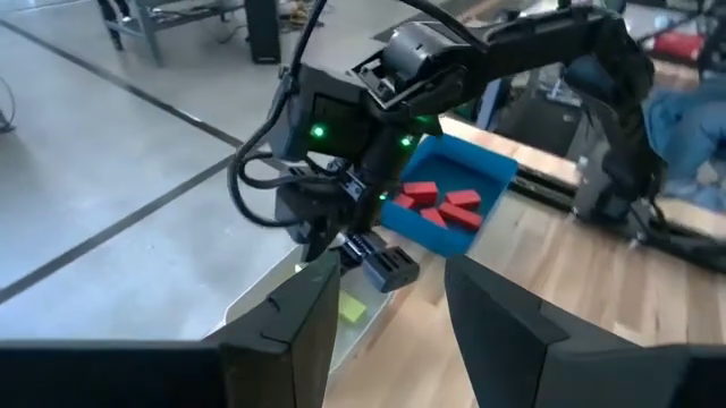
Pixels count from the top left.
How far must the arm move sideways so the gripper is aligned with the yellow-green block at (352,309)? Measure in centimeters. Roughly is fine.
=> Around 3 cm to the left.
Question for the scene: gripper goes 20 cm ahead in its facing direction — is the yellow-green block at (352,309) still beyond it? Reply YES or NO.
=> YES
